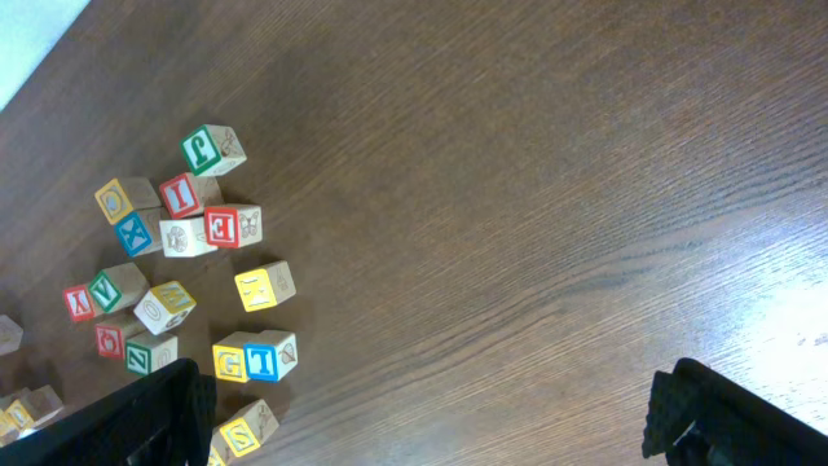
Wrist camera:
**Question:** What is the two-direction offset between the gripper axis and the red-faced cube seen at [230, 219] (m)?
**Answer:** left 0.139 m, down 0.053 m

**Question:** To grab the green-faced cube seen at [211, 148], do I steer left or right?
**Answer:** left

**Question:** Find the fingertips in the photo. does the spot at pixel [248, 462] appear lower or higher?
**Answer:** lower

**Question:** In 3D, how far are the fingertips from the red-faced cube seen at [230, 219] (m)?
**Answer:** 0.268 m

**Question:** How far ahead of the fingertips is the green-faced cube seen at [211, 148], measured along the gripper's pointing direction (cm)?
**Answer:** 23.9 cm

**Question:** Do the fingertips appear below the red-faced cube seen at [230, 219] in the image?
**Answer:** yes

